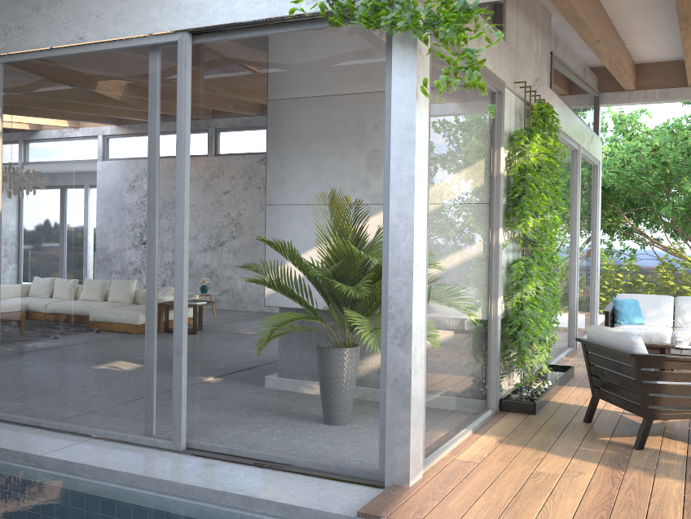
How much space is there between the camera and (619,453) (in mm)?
4725

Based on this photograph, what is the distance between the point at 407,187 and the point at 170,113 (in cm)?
176

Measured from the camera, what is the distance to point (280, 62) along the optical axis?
14.7 ft

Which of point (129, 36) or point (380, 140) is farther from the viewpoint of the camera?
point (129, 36)

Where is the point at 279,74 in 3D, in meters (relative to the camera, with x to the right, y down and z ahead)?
(-0.41, -1.15, 4.49)

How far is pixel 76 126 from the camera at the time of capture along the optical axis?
5.14 metres

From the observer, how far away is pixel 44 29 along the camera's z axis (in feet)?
17.2

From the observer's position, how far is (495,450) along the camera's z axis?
15.7 feet

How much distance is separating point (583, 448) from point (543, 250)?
246 cm

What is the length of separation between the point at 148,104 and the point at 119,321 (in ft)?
4.86

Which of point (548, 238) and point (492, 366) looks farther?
point (548, 238)

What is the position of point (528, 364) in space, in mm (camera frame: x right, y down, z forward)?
(1502, 859, 5908)

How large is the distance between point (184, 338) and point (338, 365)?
1098mm

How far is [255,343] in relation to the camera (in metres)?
4.60

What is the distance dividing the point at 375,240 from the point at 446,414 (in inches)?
53.7

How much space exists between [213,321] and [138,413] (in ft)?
2.80

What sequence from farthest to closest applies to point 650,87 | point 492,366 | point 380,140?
point 650,87
point 492,366
point 380,140

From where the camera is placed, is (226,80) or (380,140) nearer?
(380,140)

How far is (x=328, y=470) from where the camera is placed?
4.37 meters

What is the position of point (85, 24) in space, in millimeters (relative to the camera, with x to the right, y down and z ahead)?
(-1817, -1642, 5068)

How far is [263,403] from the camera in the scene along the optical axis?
457 centimetres

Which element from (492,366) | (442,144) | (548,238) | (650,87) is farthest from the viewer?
(650,87)

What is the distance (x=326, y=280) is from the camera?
436 cm
